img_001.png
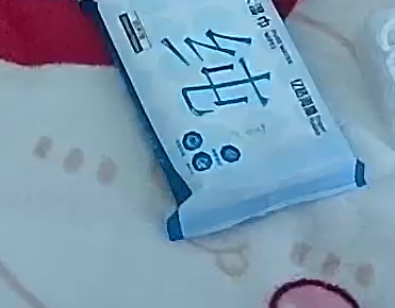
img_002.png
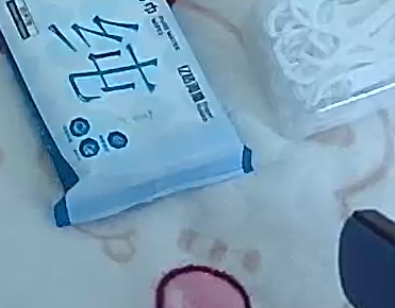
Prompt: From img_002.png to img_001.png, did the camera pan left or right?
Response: left

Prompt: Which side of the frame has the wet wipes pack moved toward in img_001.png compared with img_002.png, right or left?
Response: right

